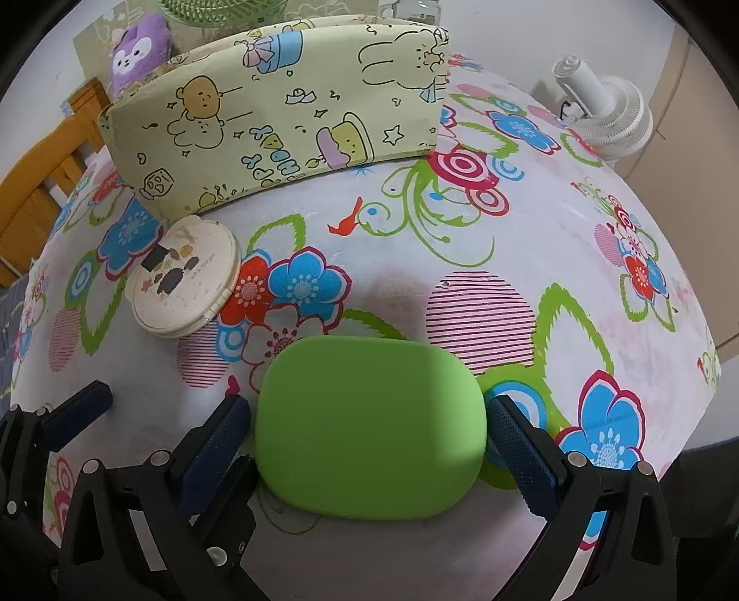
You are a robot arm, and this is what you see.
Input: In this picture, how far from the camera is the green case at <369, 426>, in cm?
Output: About 9.6 centimetres.
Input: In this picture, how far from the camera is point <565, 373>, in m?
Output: About 0.116 metres.
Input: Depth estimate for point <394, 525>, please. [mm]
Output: About 91 millimetres.
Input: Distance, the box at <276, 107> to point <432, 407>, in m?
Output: About 0.156 metres.
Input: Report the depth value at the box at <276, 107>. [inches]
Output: About 4.3 inches.
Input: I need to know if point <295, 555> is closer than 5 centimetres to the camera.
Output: No.
